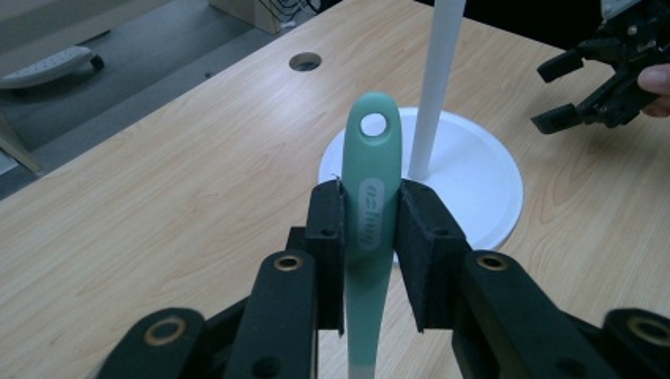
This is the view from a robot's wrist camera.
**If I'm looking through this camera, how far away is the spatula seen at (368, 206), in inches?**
about 3.9 in

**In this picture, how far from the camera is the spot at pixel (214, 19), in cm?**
about 187.2 cm

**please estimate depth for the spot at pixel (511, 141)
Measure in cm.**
about 39.2 cm

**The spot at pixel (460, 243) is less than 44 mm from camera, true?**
no

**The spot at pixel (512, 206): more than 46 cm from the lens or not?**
no

